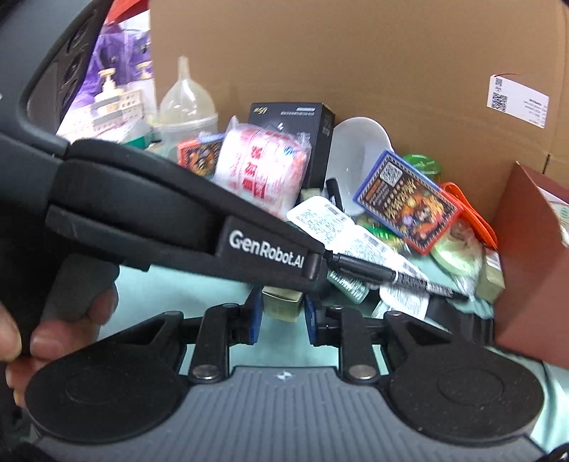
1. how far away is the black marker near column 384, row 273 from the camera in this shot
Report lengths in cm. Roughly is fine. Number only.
17
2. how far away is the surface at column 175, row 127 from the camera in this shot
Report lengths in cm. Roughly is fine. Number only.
32
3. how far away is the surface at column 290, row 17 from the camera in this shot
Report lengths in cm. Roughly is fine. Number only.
25
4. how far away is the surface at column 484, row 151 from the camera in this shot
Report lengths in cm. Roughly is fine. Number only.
23
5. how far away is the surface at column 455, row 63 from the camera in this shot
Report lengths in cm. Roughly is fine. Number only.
20
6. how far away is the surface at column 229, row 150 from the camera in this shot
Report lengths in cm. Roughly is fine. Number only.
28
